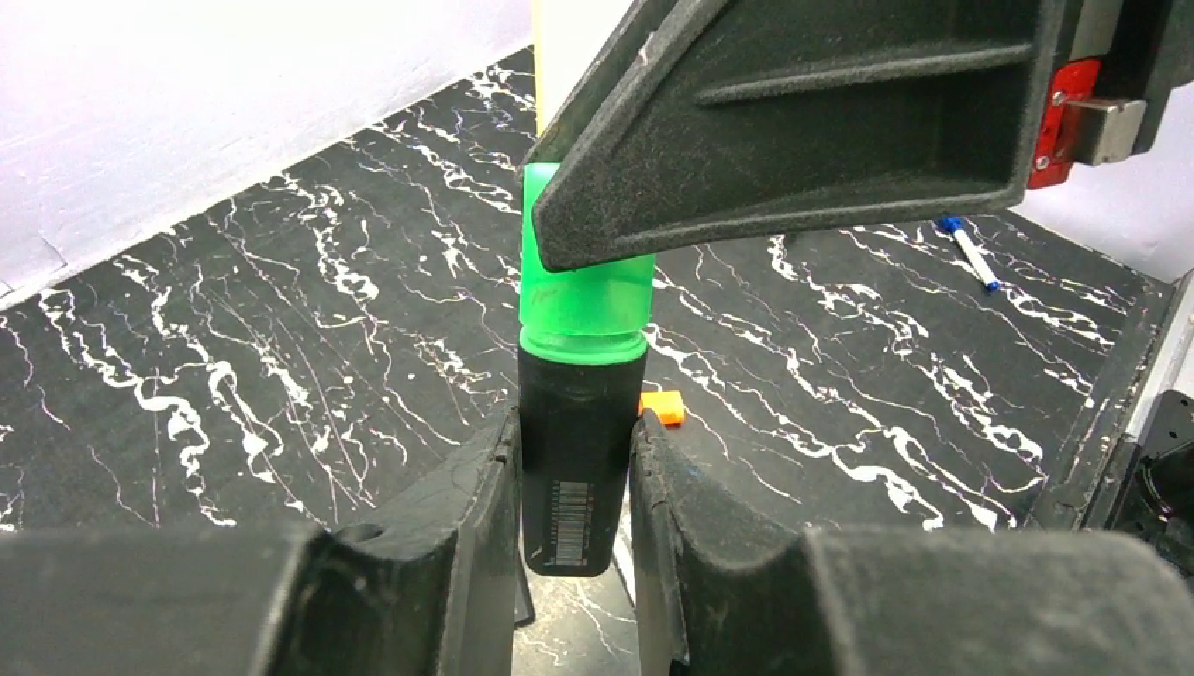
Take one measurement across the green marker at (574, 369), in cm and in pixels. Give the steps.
True size ~ 2.5 cm
Edge pixels: (519, 368), (643, 372)
Size in the image = sqrt((643 - 519)**2 + (372 - 368)**2) = 124 px
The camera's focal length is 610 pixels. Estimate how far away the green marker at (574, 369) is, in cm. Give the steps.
Depth = focal length * true size / size in the image = 610 * 2.5 / 124 = 12.3 cm
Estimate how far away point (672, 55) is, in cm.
9.1
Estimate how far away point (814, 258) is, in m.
0.58
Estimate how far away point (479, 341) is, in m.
0.51
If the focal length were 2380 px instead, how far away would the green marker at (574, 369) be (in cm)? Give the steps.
Depth = focal length * true size / size in the image = 2380 * 2.5 / 124 = 48.0 cm
